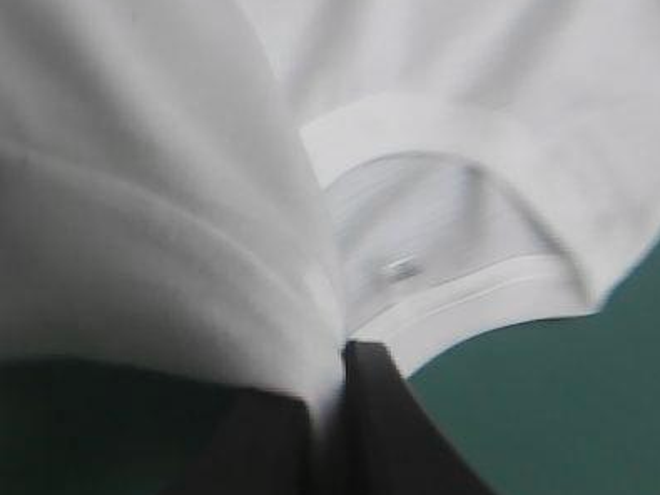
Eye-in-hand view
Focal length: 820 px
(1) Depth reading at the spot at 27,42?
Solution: Approx. 25.0 cm.
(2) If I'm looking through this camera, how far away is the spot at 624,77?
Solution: Approx. 37.8 cm.
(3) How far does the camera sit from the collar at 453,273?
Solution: Approx. 32.4 cm.
